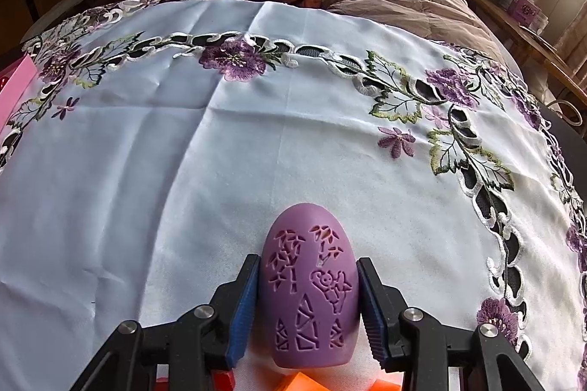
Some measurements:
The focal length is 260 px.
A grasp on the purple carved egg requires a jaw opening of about 3.9cm.
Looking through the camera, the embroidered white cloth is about 14.8cm away.
